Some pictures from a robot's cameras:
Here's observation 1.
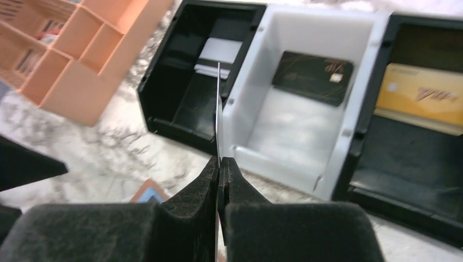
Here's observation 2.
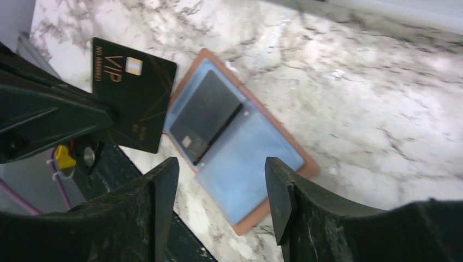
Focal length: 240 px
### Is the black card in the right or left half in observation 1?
Right

